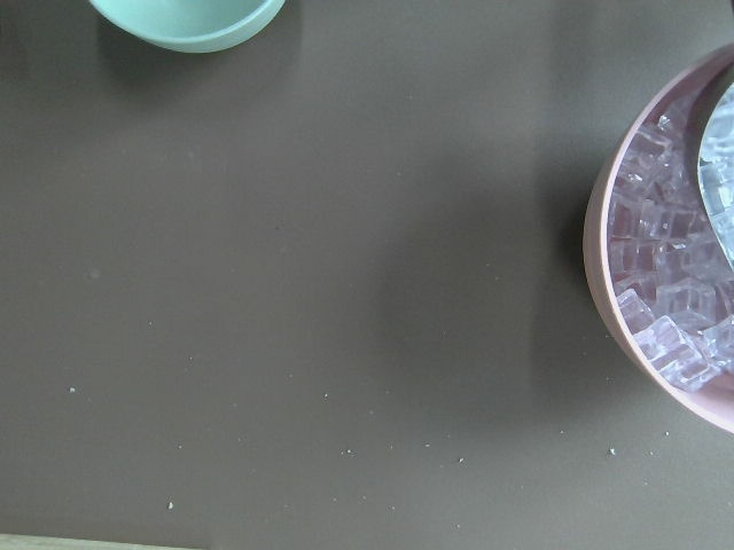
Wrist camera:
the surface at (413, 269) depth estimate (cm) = 35
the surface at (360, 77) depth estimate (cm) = 35
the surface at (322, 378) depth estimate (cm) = 35
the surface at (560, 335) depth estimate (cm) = 35
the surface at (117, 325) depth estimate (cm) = 35
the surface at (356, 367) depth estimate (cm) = 35
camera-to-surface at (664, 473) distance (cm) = 34
